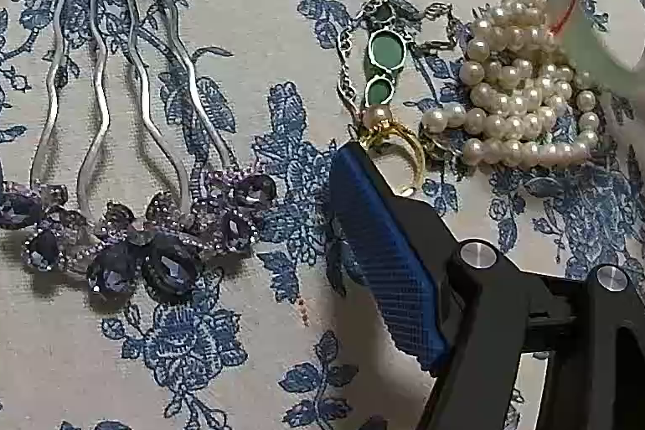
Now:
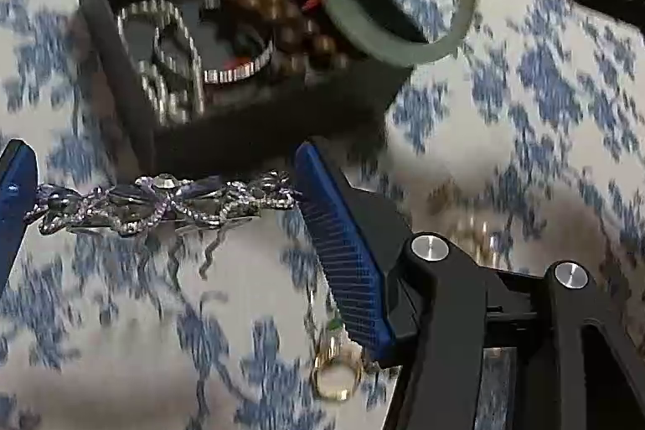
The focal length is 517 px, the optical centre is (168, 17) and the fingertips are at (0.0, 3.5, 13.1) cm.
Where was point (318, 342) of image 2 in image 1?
[359, 115]
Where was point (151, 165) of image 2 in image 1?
out of view
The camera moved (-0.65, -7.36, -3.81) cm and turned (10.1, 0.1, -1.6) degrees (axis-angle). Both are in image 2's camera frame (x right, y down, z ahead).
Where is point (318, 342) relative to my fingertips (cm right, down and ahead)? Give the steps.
In image 1: (359, 115)
Lens distortion: too large to triangulate
Estimated depth ~ 16.6 cm
Right of the camera ~ 5.8 cm
Down from the camera ~ 12.6 cm
Offset = (right, down, depth) - fingertips = (5.8, 12.6, 16.6) - (0.0, 3.5, 13.1) = (5.8, 9.1, 3.5) cm
Is that point where the fingertips would close? no
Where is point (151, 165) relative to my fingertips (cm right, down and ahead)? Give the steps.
In image 1: out of view, so can't triangulate
Estimated depth ~ 19.7 cm
Right of the camera ~ -0.7 cm
Down from the camera ~ 5.8 cm
Offset = (right, down, depth) - fingertips = (-0.7, 5.8, 19.7) - (0.0, 3.5, 13.1) = (-0.7, 2.3, 6.6) cm
Is that point where the fingertips would close? no
